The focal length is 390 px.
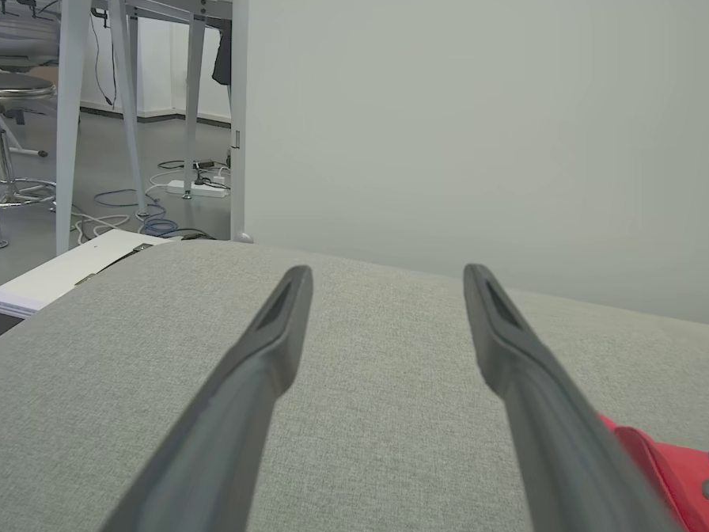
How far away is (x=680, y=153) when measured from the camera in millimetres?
602

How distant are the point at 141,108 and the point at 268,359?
3.20 meters

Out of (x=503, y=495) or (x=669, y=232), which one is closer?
(x=503, y=495)

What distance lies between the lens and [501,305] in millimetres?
89

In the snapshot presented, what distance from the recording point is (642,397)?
0.34 meters

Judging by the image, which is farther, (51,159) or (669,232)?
(51,159)

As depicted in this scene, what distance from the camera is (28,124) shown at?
2.36 meters

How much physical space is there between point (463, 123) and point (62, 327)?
620 mm

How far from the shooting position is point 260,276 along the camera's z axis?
1.512 feet

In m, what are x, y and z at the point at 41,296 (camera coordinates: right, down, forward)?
(-0.552, 0.054, 0.692)

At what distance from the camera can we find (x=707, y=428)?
0.31 m

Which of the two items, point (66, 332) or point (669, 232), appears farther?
point (669, 232)

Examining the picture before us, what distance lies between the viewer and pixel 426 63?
2.046 feet

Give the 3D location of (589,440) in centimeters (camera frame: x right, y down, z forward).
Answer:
(3.7, 2.8, 6.0)

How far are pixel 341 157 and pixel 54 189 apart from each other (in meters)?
1.18

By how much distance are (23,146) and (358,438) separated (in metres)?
2.63

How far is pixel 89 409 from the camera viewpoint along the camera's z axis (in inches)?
11.00
